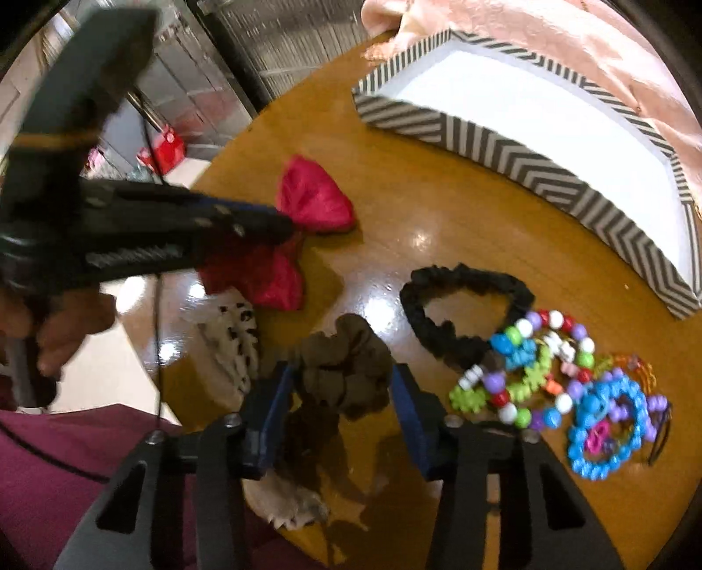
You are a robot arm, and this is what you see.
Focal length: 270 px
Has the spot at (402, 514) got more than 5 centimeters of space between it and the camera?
Yes
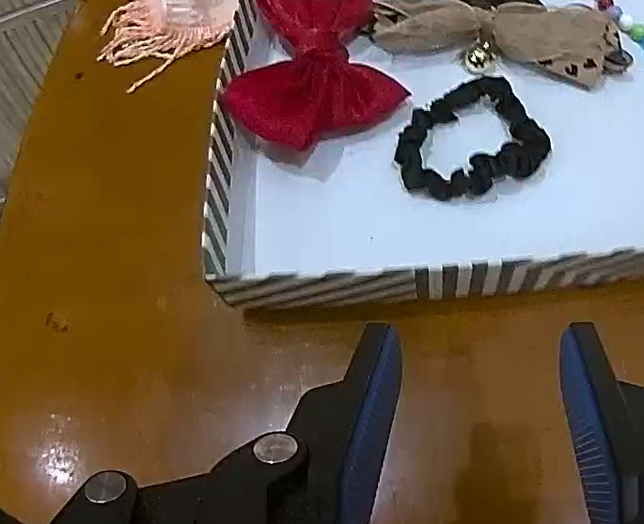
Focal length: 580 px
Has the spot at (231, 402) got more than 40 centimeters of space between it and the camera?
No
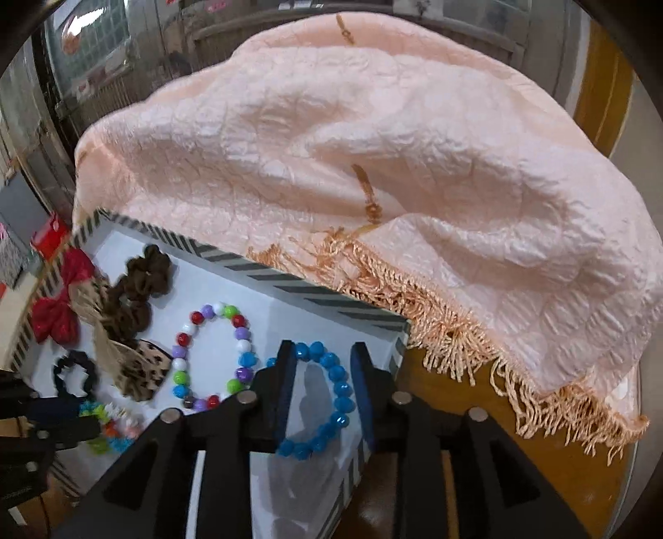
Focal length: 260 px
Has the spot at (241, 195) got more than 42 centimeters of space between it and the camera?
No
